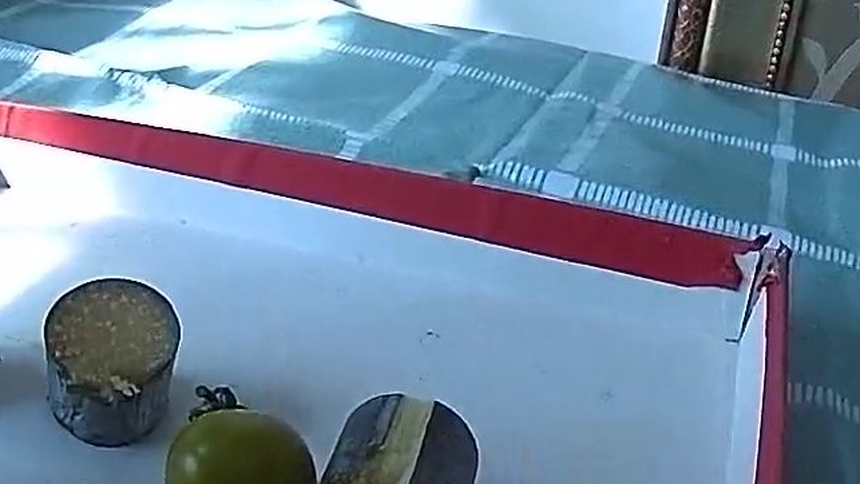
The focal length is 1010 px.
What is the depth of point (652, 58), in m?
0.689
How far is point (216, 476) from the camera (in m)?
0.206
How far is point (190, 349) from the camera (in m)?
0.287
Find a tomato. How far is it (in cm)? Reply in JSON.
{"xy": [241, 476], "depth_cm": 20.8}
